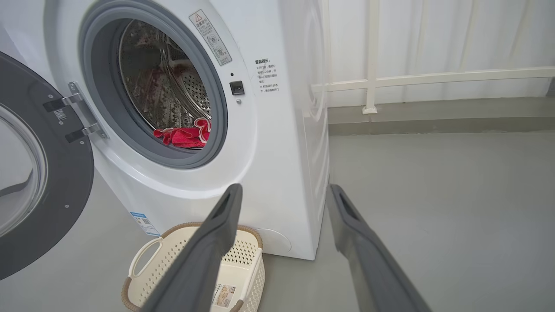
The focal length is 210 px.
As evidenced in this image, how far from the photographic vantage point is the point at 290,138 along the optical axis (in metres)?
0.353

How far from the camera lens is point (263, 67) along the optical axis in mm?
301

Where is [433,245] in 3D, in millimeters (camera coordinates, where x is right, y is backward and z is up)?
(398, -517, -225)

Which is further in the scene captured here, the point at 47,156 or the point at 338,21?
the point at 338,21

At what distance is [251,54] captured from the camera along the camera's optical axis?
0.296 meters

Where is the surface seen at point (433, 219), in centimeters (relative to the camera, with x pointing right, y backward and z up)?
(44.3, -57.9, -17.8)

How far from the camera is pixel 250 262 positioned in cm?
55.5

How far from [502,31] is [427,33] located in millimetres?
265

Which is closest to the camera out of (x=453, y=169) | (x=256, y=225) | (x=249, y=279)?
(x=249, y=279)

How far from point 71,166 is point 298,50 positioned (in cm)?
54.1

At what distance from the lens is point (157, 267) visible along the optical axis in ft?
1.676

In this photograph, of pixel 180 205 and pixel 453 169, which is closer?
pixel 180 205

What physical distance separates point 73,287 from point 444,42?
1.616 m

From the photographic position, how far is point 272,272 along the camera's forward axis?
0.541 metres

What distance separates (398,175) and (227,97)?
0.677 meters

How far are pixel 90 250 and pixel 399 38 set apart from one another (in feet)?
4.872

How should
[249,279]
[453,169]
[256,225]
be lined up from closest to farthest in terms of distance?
[249,279] < [256,225] < [453,169]

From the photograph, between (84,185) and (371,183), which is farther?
(371,183)

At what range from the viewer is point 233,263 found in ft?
1.886

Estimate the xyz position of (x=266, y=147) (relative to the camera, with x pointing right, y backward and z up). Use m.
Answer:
(-0.016, -0.379, 0.013)

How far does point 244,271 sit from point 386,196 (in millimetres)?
491

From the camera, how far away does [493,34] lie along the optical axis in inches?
30.36

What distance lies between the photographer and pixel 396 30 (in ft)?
2.867
